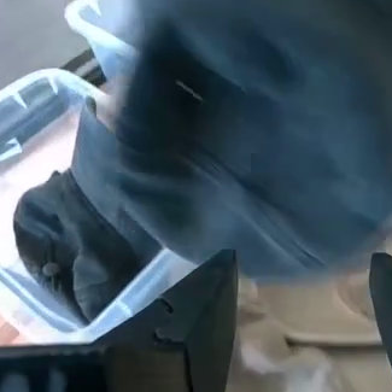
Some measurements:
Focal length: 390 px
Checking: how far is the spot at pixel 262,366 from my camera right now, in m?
0.341m
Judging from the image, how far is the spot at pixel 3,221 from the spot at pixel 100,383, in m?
0.488m
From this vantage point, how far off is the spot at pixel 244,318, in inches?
14.6in
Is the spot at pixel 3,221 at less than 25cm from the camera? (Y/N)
N
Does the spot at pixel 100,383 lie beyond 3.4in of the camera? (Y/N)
N
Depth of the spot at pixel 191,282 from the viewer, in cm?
8.4cm
